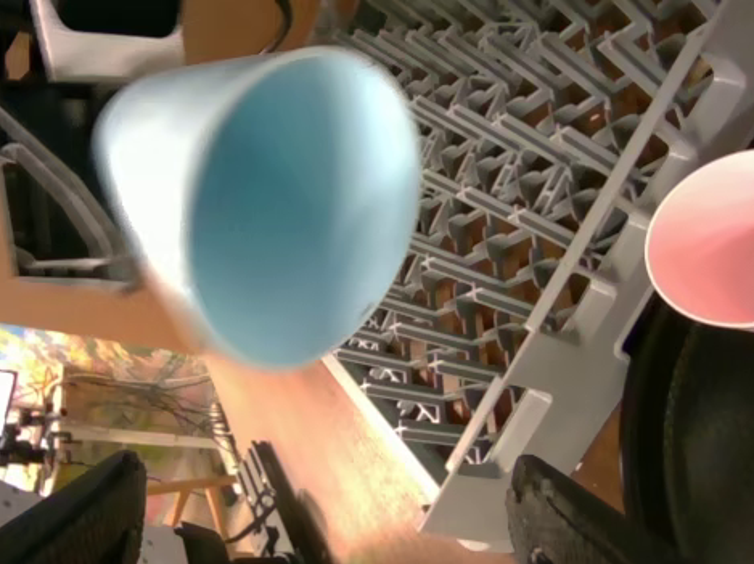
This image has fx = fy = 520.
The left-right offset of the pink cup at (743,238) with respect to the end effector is 19 centimetres to the right.
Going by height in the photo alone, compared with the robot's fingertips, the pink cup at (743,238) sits higher.
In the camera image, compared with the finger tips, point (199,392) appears higher.
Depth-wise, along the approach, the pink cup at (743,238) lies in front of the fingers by 16 centimetres.
